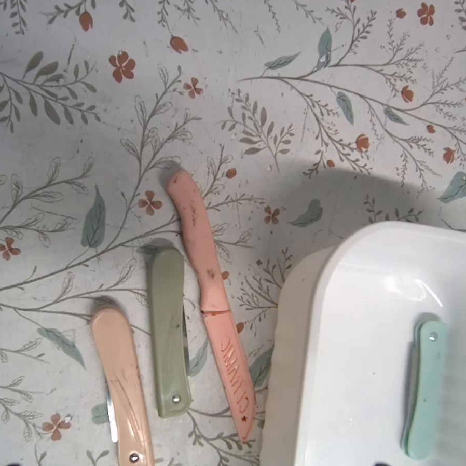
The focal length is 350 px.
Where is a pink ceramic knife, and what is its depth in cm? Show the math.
Pixel: (182, 190)
Opposite edges: (178, 171), (251, 430)
Apparent size = √((251 − 178)² + (430 − 171)²) = 269 px
Real size ≈ 16.7 cm
Depth = focal length × real size ÷ apparent size = 350 × 16.7 ÷ 269 = 21.7 cm
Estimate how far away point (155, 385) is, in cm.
22.1
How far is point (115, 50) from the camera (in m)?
0.216
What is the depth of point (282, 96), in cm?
24.1
